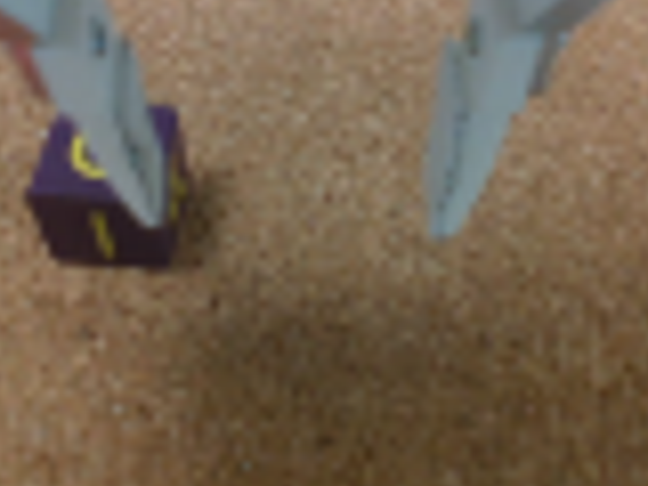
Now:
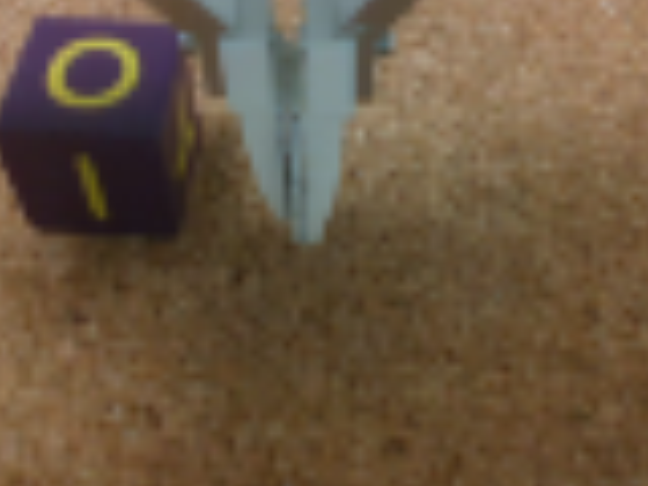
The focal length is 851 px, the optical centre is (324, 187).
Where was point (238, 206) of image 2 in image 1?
[216, 245]
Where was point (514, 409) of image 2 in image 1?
[417, 414]
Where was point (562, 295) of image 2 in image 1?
[464, 326]
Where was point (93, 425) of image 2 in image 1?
[99, 417]
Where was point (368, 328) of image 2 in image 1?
[312, 348]
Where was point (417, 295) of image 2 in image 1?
[350, 323]
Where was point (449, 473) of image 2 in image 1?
[364, 461]
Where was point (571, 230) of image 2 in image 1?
[476, 274]
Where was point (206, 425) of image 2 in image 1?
[185, 419]
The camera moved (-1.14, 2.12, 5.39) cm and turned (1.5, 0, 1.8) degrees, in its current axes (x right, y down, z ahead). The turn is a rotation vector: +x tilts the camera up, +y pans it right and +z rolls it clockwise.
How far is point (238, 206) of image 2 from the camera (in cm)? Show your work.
Match in image 1: (216, 245)
Lens distortion: small
Corrected for the turn = (216, 245) rotated by (-1.5, 0, -1.8) degrees = (218, 271)
Disparity in y = 271 - 206 = 65 px
Pixels from centre = 271 - 187 = 84 px
Depth = (focal length * move down - pixels from centre * move ahead) / disparity = (851 * 2.12 - 84 * 5.39) / 65 = (1804.12 - 452.76) / 65 = 1351.36 / 65 = 20.8 cm
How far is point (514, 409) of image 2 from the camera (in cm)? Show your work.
Match in image 1: (417, 414)
Lens distortion: small
Corrected for the turn = (417, 414) rotated by (-1.5, 0, -1.8) degrees = (425, 435)
Disparity in x = 425 - 514 = -89 px
Pixels from centre = 425 - 324 = 101 px
Depth = (focal length * move right - pixels from centre * move ahead) / disparity = (851 * (-1.14) - 101 * 5.39) / (-89) = (-970.14 - 544.39) / (-89) = -1514.53 / (-89) = 17.0 cm
